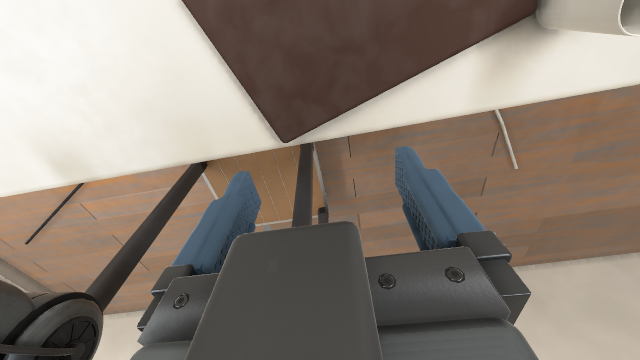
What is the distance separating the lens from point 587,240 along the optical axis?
169.0 centimetres

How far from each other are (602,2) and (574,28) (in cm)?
4.4

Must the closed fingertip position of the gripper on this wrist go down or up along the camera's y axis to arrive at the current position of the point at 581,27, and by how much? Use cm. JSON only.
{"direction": "up", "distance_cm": 15.8}

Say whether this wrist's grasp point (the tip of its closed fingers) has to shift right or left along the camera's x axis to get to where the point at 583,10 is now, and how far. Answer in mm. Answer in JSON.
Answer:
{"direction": "right", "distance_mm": 260}

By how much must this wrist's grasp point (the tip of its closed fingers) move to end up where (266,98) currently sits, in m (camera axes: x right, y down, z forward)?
(-0.076, -0.111, 0.166)

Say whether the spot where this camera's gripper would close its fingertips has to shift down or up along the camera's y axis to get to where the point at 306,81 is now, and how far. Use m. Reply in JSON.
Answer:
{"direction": "up", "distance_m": 0.129}

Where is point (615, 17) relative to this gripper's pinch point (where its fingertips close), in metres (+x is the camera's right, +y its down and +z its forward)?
(0.263, -0.144, 0.052)

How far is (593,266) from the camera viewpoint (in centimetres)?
175.6

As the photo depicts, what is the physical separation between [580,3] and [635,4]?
6.3 cm

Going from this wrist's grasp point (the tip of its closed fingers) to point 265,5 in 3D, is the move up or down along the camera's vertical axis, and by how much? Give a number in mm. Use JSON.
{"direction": "up", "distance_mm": 195}

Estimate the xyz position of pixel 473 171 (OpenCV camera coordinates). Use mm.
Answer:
(868, -48, 1328)

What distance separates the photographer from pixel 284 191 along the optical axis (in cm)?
121.1

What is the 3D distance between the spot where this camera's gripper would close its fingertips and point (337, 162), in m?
1.13

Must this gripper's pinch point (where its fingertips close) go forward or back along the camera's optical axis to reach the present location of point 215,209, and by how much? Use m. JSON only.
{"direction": "back", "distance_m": 0.035}

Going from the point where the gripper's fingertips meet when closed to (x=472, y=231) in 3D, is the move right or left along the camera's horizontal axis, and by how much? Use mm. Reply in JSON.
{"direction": "right", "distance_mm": 52}

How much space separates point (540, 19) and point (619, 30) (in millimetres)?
90

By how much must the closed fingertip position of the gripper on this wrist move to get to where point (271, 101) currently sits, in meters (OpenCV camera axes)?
(-0.070, -0.107, 0.169)

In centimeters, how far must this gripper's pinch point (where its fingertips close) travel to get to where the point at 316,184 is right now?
103.1

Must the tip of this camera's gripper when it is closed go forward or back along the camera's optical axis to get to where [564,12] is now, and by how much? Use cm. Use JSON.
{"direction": "forward", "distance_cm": 9.4}

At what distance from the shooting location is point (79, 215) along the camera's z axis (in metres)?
1.47
